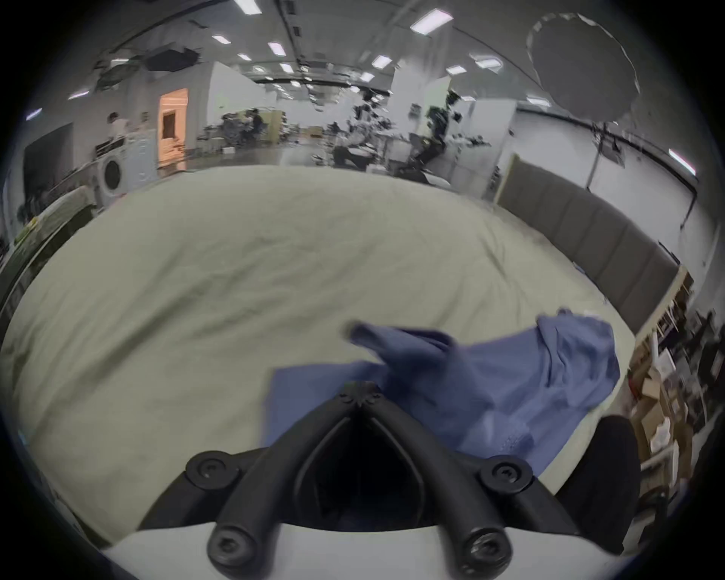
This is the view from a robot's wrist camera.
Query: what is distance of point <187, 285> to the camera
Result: It's 18 cm away.
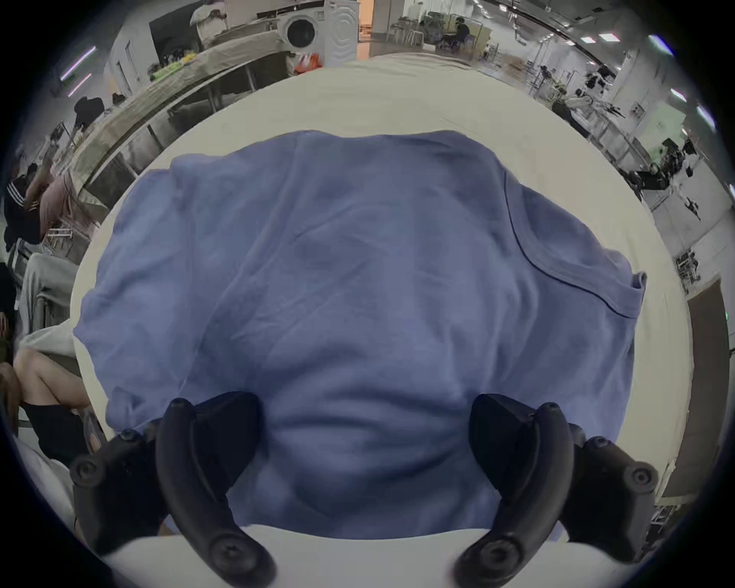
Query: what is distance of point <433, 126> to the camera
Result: It's 17 cm away.
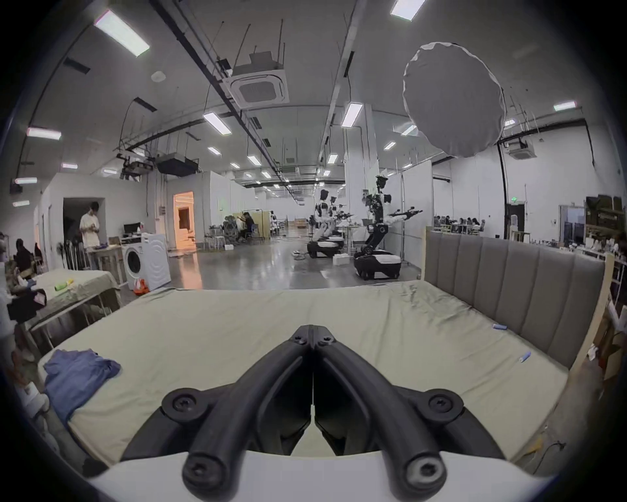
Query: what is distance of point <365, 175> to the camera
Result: It's 595 cm away.
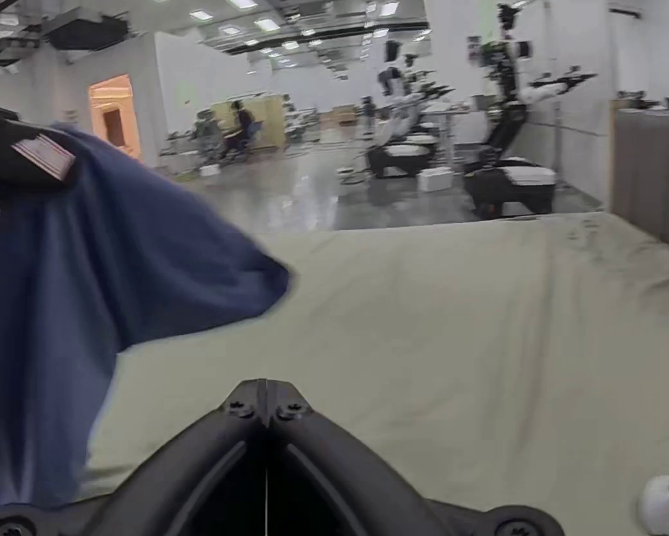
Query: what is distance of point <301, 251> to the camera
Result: It's 102 cm away.
